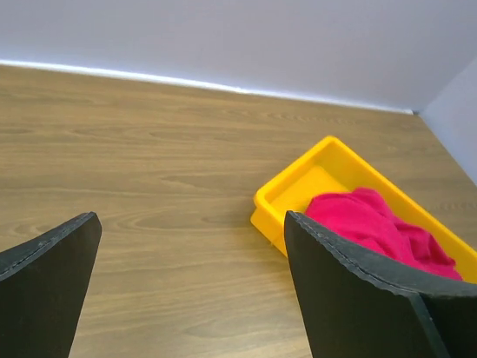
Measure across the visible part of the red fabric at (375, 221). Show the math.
True size ≈ 23.8 cm
Edge pixels: (321, 194), (455, 261)
Size in pixels = sqrt((455 - 321)^2 + (261 - 194)^2) = 150 px
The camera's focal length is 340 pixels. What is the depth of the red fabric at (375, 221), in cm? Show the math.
Depth = focal length * true size / size in pixels = 340 * 23.8 / 150 = 53.9 cm
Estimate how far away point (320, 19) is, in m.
0.641
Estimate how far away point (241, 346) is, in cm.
39.5
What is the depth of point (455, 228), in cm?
65.6
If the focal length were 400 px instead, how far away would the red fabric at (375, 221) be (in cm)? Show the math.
Depth = focal length * true size / size in pixels = 400 * 23.8 / 150 = 63.5 cm
